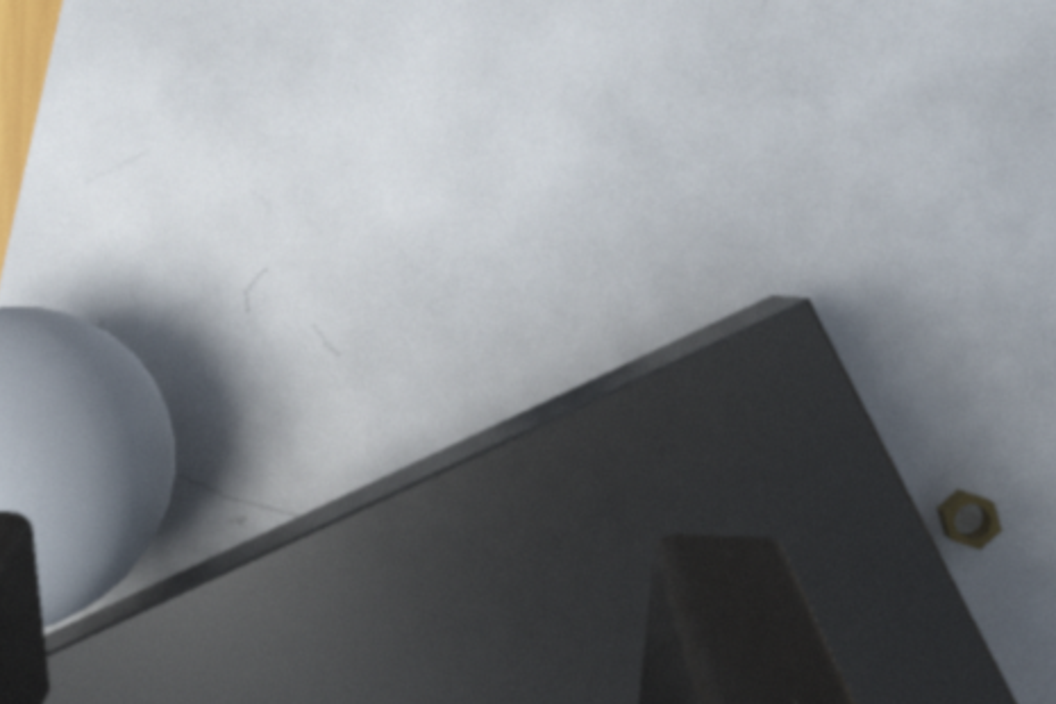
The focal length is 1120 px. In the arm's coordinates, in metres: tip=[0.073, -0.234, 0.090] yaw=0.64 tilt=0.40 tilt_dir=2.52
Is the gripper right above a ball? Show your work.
Ball: pixel (12, 446)
Where the gripper would land: (441, 483)
Gap right in the picture ≈ -0.072 m
Gap up in the picture ≈ 0.005 m
Picture right, in the arm's axes = (cos(yaw), sin(yaw)) = (cos(0.64), sin(0.64)) = (0.802, 0.597)
Picture up, in the arm's axes = (-sin(yaw), cos(yaw)) = (-0.597, 0.802)
Move = gap right × picture right + gap up × picture up = -0.072 × (0.802, 0.597) + 0.005 × (-0.597, 0.802) = (-0.061, -0.039) m
Target = tip + move = (0.073, -0.234) + (-0.061, -0.039) = (0.012, -0.273) m
Distance to move = √((-0.061)² + (-0.039)²) = 0.072 m
Lined up (within 0.02 m)? 0.072 ≥ 0.02, so no
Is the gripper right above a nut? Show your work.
Nut: pixel (986, 518)
Where the gripper would land: (441, 483)
Gap right in the picture ≈ 0.103 m
Gap up in the picture ≈ -0.008 m
Picture right, in the arm's axes = (cos(yaw), sin(yaw)) = (cos(0.64), sin(0.64)) = (0.802, 0.597)
Picture up, in the arm's axes = (-sin(yaw), cos(yaw)) = (-0.597, 0.802)
Move = gap right × picture right + gap up × picture up = 0.103 × (0.802, 0.597) + (-0.008) × (-0.597, 0.802) = (0.087, 0.055) m
Target = tip + move = (0.073, -0.234) + (0.087, 0.055) = (0.160, -0.179) m
Distance to move = √(0.087² + 0.055²) = 0.103 m
Lined up (within 0.02 m)? 0.103 ≥ 0.02, so no
